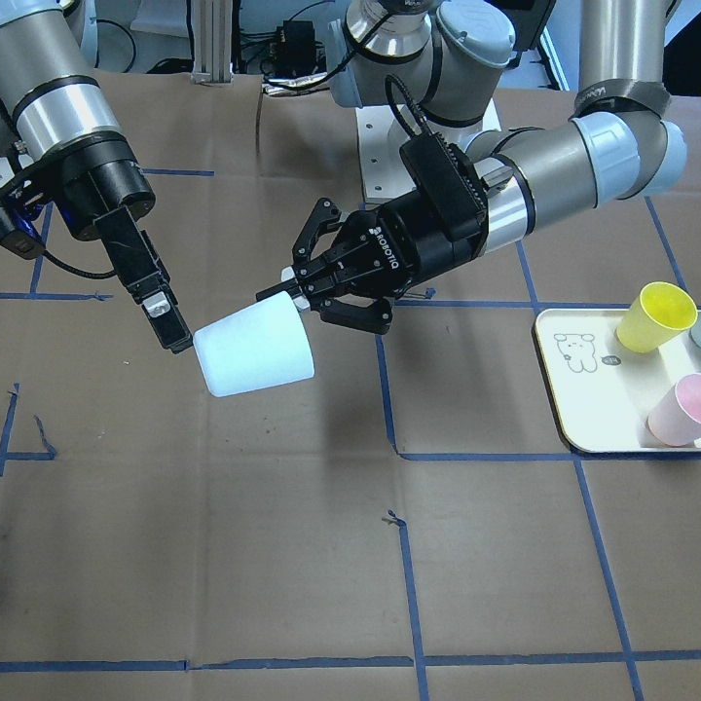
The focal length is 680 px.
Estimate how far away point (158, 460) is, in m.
0.84
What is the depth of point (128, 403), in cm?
88.3
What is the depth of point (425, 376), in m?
0.93
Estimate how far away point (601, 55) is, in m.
0.65
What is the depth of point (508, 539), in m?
0.82
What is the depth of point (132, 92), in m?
1.18
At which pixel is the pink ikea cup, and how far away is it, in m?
(697, 406), 0.877 m
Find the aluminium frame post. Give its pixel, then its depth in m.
(211, 18), 1.090 m
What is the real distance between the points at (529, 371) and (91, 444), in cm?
59.9
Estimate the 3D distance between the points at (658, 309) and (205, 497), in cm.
67.4
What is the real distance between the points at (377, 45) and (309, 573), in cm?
67.5
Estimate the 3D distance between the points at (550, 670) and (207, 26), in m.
1.03
